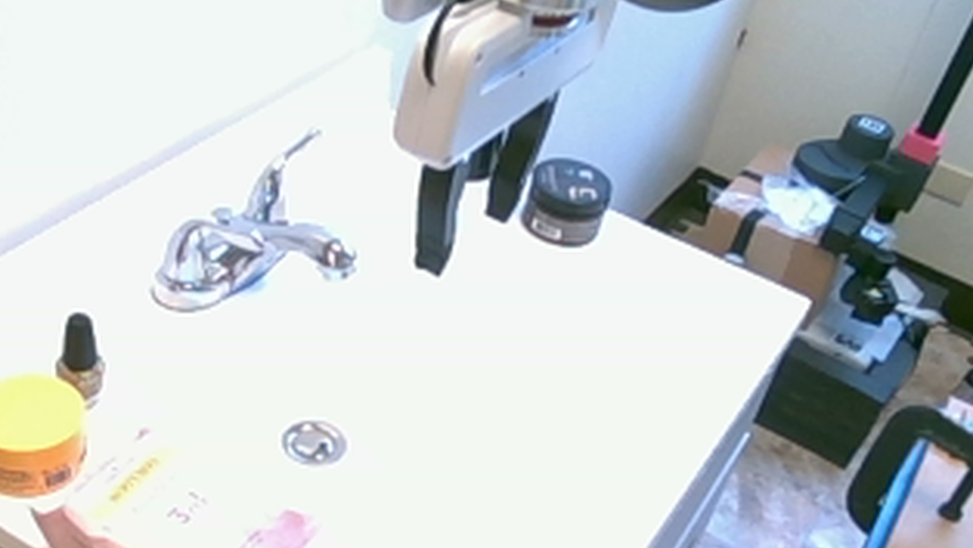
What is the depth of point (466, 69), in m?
0.63
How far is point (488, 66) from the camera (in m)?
0.66
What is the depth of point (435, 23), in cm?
61.5
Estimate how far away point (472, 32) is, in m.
0.63
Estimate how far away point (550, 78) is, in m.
0.73
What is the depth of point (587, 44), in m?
0.76
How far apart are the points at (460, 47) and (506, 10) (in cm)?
4.3
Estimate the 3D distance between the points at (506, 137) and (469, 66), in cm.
16.7
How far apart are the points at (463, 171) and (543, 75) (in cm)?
7.7
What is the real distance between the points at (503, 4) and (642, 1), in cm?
12.0
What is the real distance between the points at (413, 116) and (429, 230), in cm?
10.7
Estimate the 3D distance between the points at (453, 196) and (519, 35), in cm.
10.0
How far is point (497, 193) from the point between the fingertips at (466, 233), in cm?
4.2
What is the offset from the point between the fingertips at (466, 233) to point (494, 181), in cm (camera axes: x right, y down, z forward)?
2.0, -3.7, 1.6
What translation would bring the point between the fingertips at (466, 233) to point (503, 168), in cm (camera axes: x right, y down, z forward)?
2.5, -4.4, 0.8
